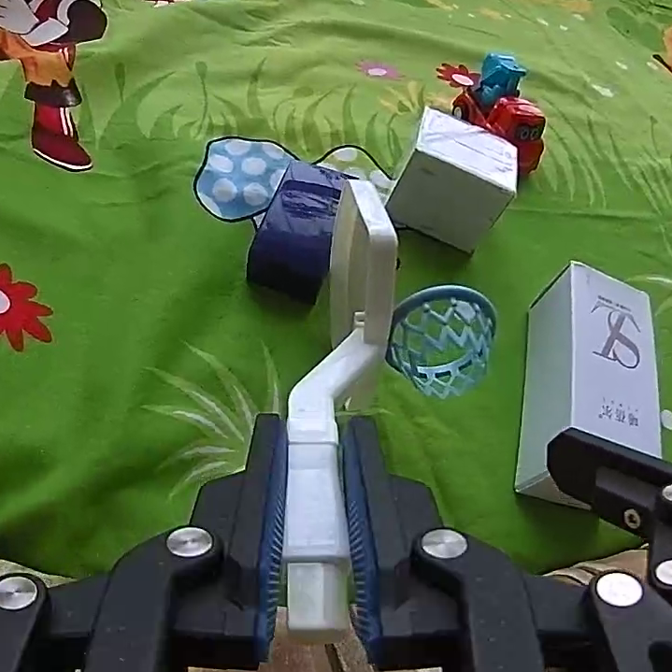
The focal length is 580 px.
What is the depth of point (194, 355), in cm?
18.3
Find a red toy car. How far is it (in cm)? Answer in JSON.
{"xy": [514, 121], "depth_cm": 26.2}
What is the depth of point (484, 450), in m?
0.192
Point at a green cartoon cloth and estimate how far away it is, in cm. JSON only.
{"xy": [5, 336], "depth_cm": 15.7}
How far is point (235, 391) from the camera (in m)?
0.181
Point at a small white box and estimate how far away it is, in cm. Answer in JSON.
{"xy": [457, 179], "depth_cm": 21.7}
